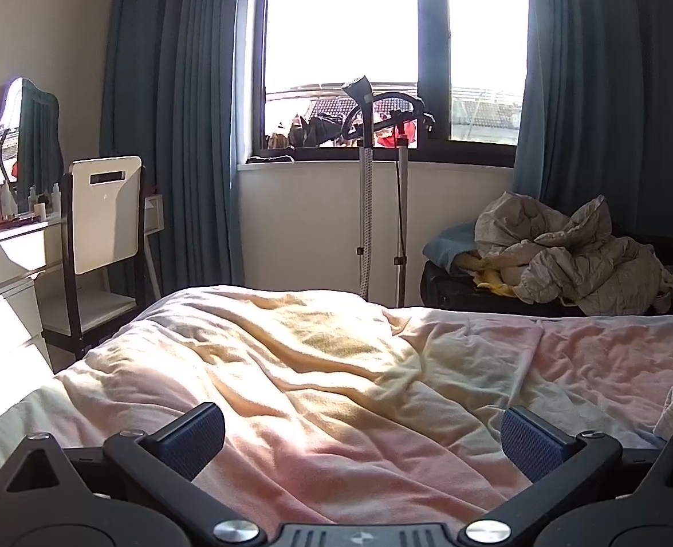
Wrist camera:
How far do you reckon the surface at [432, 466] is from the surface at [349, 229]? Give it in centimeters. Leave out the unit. 149.6
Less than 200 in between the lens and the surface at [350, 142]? Yes
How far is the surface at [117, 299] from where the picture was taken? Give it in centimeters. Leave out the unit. 144.5
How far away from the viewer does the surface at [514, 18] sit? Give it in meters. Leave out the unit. 1.590
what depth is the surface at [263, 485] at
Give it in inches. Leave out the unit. 11.7
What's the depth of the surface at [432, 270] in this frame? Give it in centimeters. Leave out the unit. 151.4
